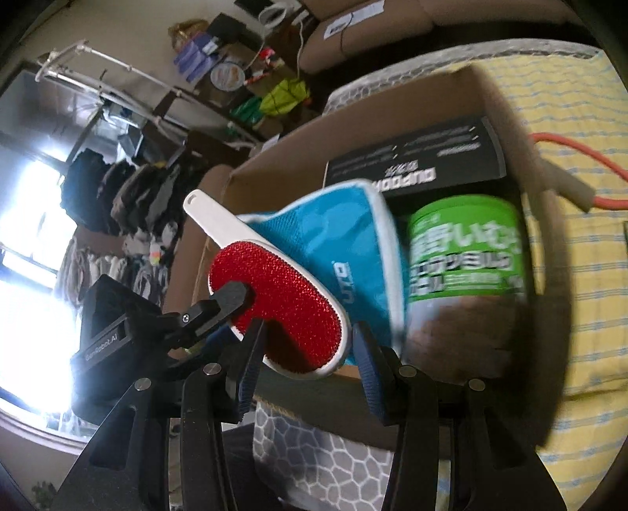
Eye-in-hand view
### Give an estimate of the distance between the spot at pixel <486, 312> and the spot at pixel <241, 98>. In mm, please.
1768

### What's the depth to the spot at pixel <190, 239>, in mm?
748

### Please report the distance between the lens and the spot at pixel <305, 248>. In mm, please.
221

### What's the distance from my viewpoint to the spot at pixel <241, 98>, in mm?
1337

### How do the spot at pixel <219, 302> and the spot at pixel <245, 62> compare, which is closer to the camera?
spot at pixel <219, 302>

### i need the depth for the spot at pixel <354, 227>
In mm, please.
189

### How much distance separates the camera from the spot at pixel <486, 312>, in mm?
109

